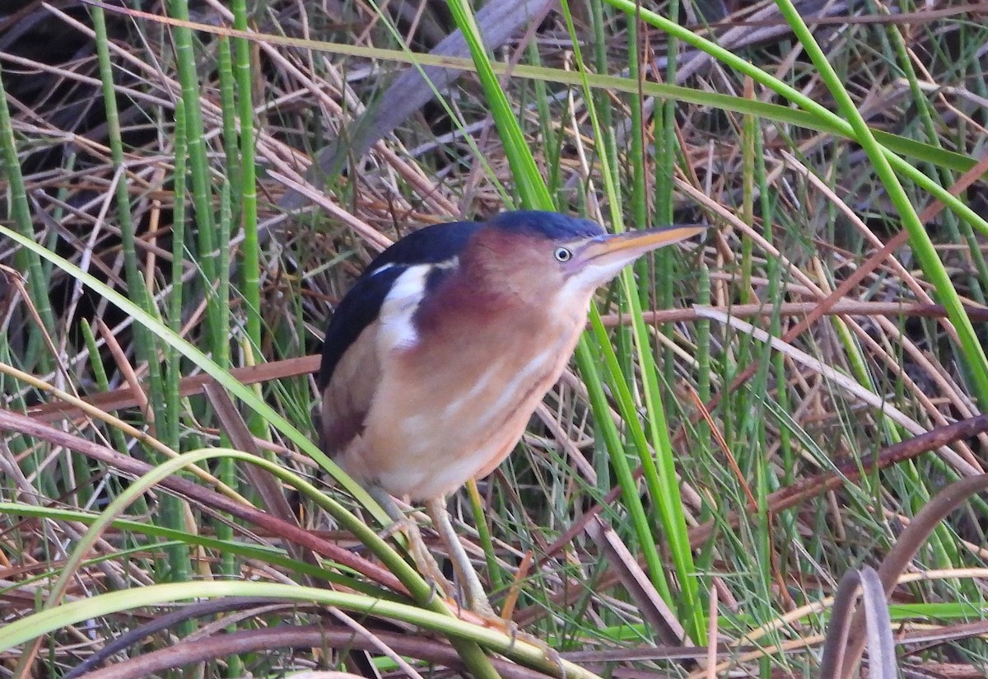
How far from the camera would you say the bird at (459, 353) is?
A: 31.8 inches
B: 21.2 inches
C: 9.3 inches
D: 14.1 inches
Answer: A: 31.8 inches
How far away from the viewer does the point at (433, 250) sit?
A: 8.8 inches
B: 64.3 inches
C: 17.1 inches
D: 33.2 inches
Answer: D: 33.2 inches
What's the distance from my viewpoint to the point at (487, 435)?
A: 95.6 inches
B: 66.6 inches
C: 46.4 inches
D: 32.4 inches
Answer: D: 32.4 inches
